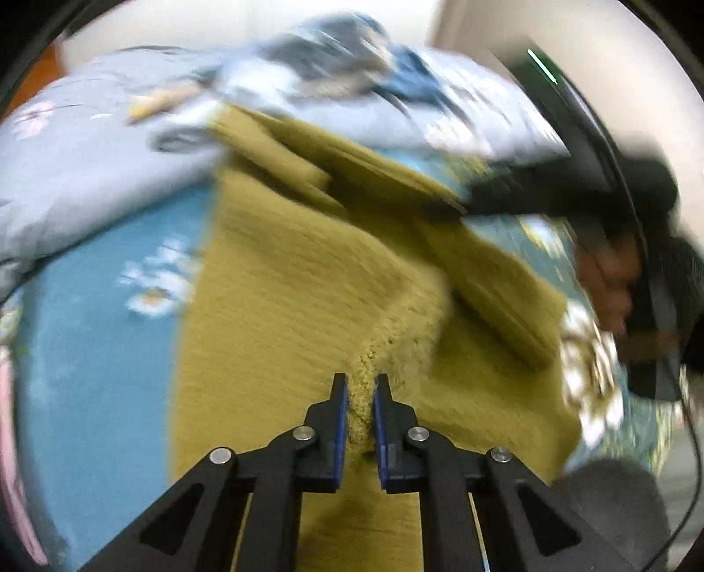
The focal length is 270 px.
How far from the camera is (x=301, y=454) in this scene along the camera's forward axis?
6.8 centimetres

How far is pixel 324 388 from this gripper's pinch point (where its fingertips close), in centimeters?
2.3

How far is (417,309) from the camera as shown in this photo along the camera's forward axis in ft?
0.48

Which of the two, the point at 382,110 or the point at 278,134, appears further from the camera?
the point at 382,110

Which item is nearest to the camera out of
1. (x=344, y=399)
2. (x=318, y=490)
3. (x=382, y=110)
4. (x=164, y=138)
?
(x=318, y=490)

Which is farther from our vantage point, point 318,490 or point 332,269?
point 332,269

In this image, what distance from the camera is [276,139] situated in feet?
0.60

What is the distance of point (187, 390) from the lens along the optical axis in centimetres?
13.5

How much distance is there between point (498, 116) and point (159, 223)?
2.041 feet

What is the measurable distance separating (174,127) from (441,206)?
310 millimetres

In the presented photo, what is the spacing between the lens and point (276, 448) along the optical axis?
0.220 ft

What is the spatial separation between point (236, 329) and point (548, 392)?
21.9 centimetres

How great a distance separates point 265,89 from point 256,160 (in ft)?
0.60

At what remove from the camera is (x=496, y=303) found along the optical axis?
0.16 metres

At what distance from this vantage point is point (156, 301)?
219mm

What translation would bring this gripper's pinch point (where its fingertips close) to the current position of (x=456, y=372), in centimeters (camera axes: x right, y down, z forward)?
(6.5, 0.9, 3.1)

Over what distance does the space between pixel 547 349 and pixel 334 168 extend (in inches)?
8.05

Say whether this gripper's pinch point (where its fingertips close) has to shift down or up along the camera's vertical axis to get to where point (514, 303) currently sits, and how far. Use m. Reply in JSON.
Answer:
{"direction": "up", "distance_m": 0.035}

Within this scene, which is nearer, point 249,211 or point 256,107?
point 249,211

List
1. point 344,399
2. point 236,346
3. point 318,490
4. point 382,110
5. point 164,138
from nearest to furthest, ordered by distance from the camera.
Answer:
point 318,490 → point 344,399 → point 236,346 → point 164,138 → point 382,110

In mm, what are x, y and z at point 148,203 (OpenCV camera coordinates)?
(-242, -118, 234)

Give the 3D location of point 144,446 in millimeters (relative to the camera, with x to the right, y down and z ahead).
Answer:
(-187, 126, 160)

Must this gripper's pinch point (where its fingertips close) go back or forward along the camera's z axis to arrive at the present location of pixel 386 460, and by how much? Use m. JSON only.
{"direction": "back", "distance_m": 0.063}

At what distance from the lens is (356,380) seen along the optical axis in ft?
0.38

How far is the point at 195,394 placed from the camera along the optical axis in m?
0.13

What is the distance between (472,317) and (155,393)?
0.27 metres

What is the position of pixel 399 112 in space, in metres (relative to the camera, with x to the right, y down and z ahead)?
(0.071, -0.302, 0.346)
